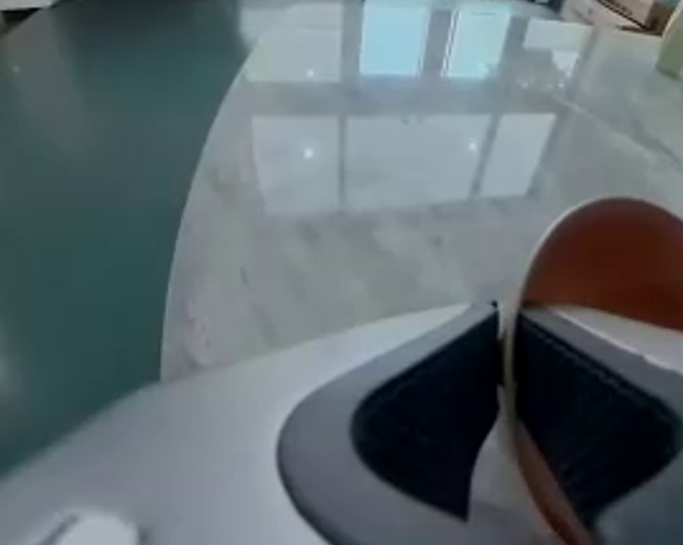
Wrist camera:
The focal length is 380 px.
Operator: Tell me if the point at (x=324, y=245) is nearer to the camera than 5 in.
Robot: no
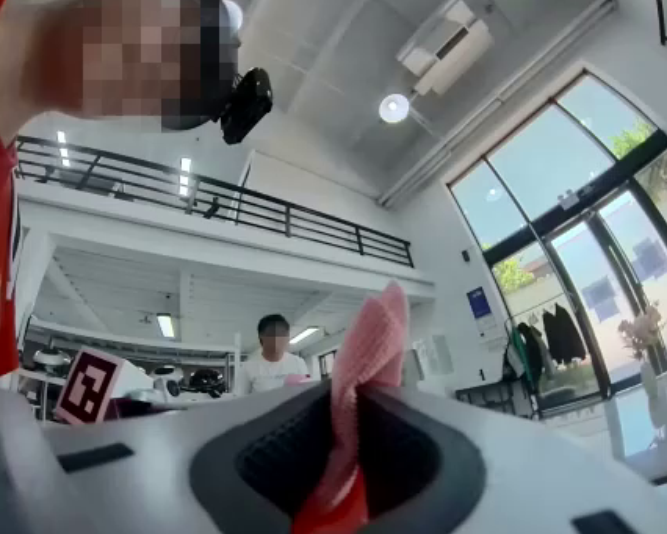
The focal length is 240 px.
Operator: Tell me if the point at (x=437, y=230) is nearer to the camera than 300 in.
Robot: yes
